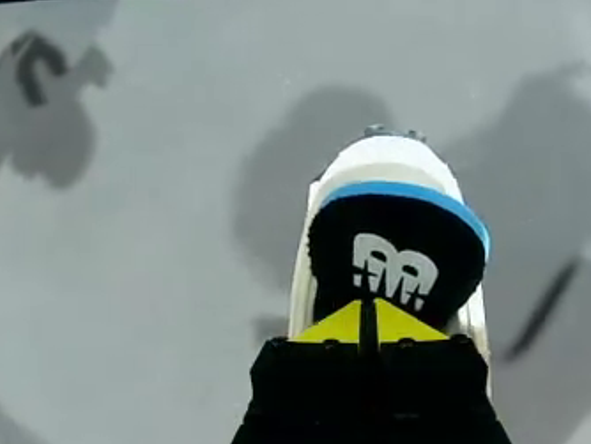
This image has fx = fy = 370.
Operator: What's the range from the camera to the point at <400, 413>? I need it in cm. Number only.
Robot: 6.6
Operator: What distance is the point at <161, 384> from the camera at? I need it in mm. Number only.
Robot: 254
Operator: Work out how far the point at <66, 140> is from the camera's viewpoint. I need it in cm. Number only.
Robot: 27.1
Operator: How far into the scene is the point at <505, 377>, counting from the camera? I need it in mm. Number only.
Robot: 213
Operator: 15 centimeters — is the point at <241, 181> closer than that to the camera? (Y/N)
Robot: N
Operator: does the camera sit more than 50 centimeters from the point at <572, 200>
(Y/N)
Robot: N
